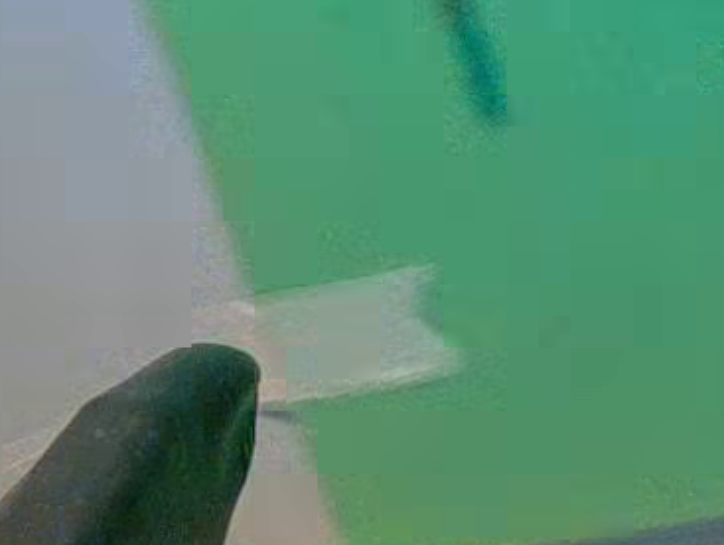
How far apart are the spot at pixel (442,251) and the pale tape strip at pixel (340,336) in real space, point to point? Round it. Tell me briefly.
Best guess: 5 cm.
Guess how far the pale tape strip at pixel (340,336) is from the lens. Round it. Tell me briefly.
Close to 31 cm.
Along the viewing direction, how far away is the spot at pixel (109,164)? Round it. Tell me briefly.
I'd say 30 cm.
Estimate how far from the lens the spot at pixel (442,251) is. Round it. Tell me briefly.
The depth is 30 cm.
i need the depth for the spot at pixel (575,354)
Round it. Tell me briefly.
About 31 cm.
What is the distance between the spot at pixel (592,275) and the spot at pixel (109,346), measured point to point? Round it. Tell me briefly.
roughly 19 cm
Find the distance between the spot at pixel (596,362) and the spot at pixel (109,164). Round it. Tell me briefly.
Best guess: 20 cm.
